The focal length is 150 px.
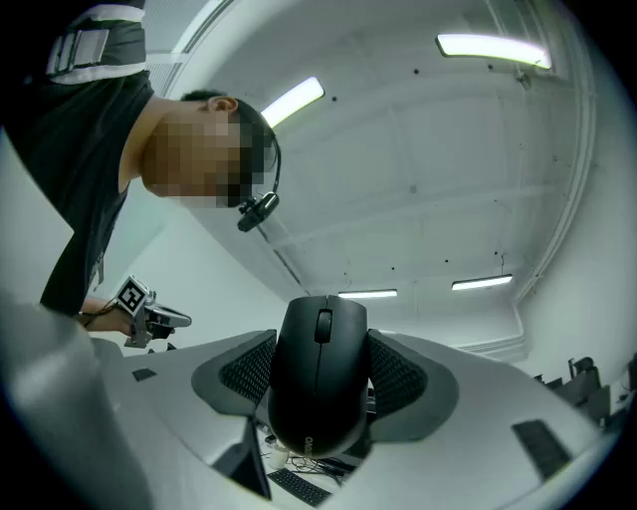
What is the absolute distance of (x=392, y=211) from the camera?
2080 millimetres

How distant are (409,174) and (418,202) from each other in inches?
16.64

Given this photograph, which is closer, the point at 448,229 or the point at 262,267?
the point at 448,229

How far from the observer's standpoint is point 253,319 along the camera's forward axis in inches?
99.93

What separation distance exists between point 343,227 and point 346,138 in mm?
1350

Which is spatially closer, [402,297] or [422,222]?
[422,222]

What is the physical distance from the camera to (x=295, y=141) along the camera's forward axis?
6.120ft

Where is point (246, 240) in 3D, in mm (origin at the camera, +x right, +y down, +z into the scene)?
(-1503, -308, 2806)

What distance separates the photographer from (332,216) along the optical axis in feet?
8.578

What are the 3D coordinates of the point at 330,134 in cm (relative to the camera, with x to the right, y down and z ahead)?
(12.4, -162.9, 170.1)

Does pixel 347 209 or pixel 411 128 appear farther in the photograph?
pixel 347 209

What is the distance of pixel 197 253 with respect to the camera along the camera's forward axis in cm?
188.5

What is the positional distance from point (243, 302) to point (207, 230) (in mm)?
1368

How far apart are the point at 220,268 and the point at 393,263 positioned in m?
3.241

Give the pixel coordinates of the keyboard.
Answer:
[300,487]

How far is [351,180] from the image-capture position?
2084mm

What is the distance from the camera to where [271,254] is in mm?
3352

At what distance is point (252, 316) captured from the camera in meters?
2.529

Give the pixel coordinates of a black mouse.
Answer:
(318, 399)
